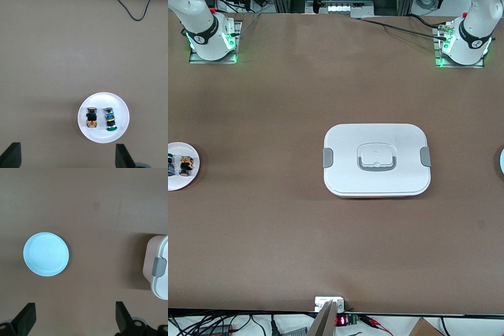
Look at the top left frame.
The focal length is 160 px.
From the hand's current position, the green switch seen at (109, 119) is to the right.
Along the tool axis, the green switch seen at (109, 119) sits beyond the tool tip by 0.385 metres.
